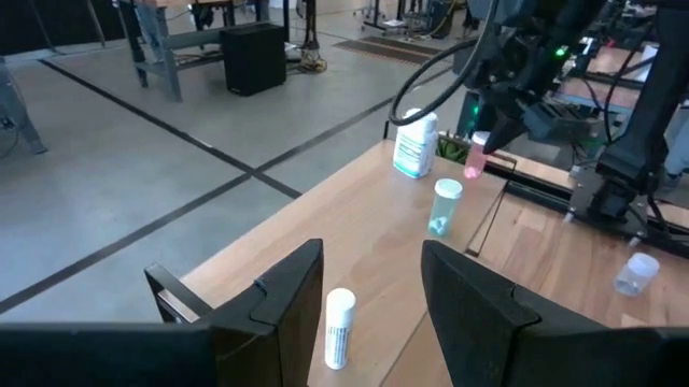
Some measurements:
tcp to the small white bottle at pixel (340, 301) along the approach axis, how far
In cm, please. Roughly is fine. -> 9 cm
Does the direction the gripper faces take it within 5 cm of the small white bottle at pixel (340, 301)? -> no
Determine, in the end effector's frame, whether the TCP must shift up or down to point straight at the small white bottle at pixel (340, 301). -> down
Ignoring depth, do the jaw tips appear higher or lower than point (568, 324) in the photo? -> higher
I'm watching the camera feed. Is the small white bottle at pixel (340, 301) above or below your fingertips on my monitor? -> below
